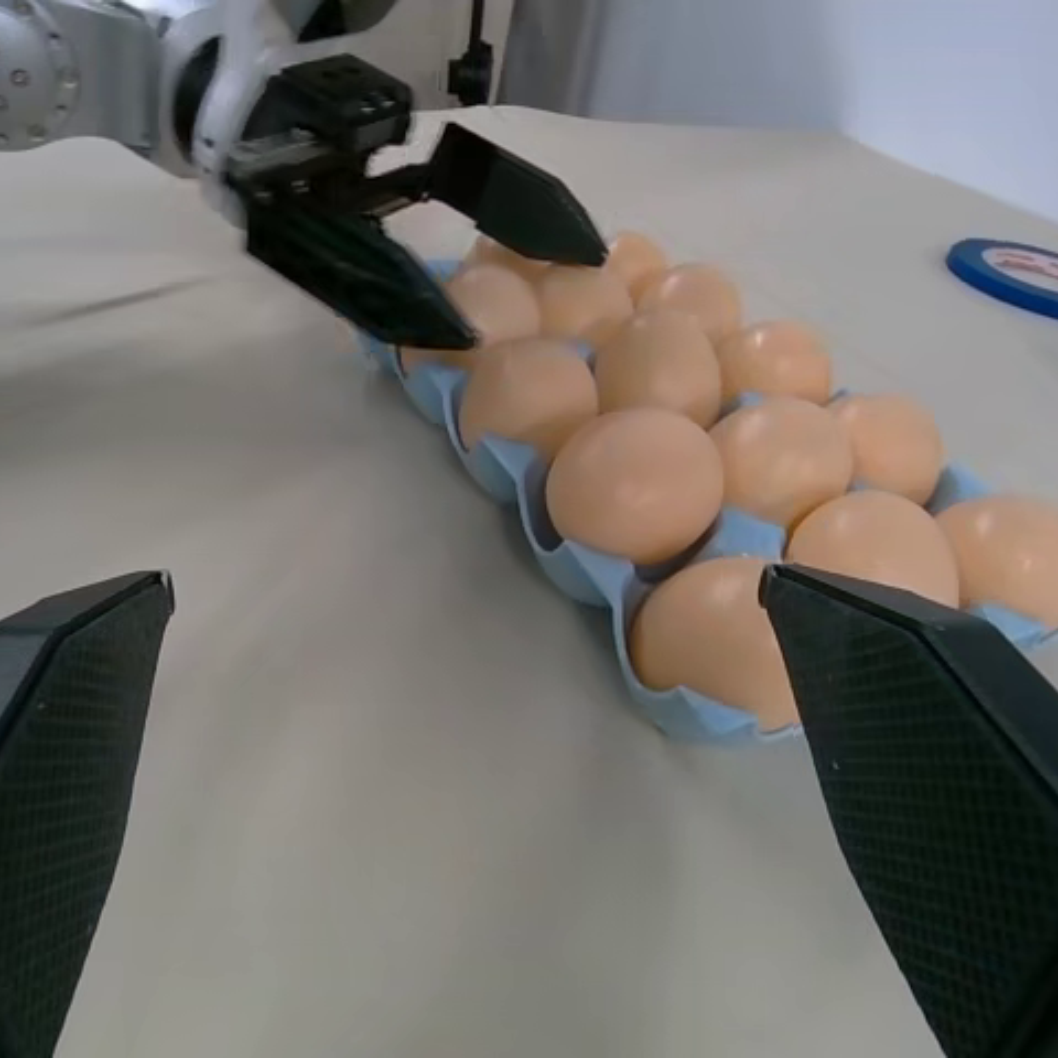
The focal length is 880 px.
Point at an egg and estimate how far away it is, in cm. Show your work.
Position in the image: (633, 483)
Endpoints: (559, 454), (718, 511)
Span in the image = sqrt((718 - 559)^2 + (511 - 454)^2) = 169 px
Actual span: about 4.3 cm
Distance from the camera = focal length * actual span / span in the image = 880 * 4.3 / 169 = 22.4 cm
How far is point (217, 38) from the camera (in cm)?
26.4
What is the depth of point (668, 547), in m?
0.213
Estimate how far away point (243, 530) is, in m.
0.248
